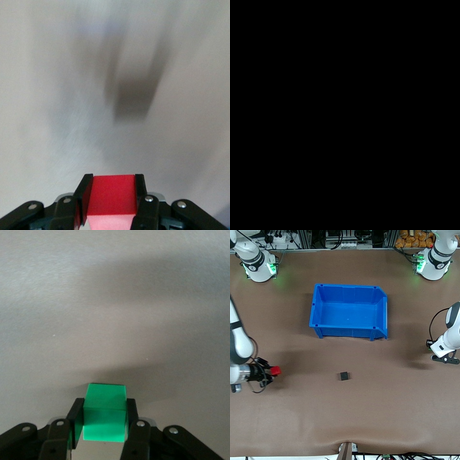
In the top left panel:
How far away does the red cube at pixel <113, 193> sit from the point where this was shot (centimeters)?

Maybe 13.8 cm.

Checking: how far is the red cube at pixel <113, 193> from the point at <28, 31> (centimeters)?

Straight line: 15.6 cm.

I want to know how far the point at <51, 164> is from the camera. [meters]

I'd estimate 0.254 m.

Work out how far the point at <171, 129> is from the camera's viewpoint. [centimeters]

It's about 22.7 cm away.

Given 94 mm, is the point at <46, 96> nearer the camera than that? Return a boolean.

false

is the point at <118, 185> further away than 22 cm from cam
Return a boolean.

false

